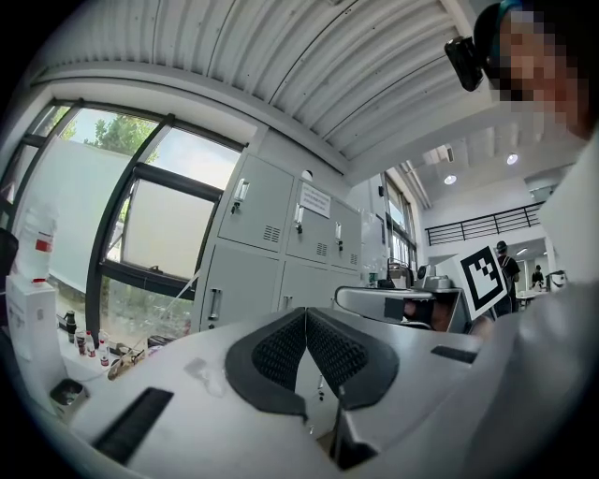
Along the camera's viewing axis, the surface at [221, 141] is 120cm out.
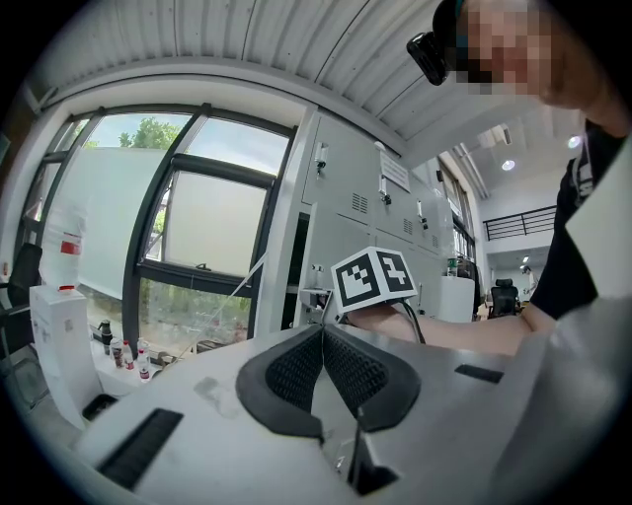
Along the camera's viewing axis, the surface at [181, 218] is 89cm out.
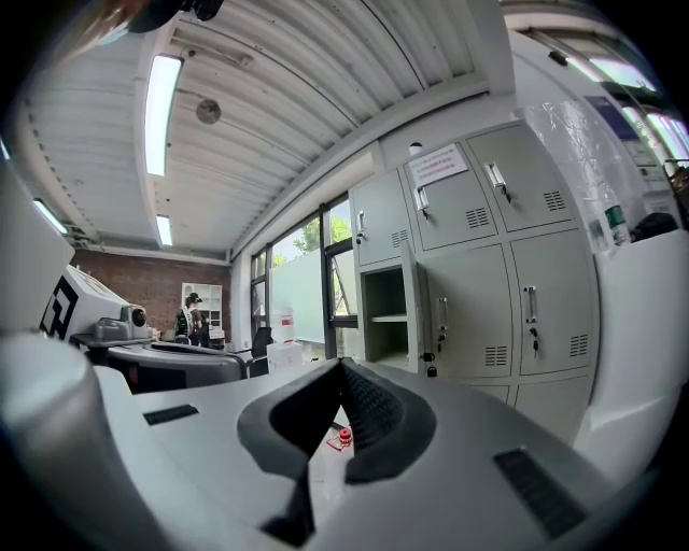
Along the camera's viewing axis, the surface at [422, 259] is 55cm out.
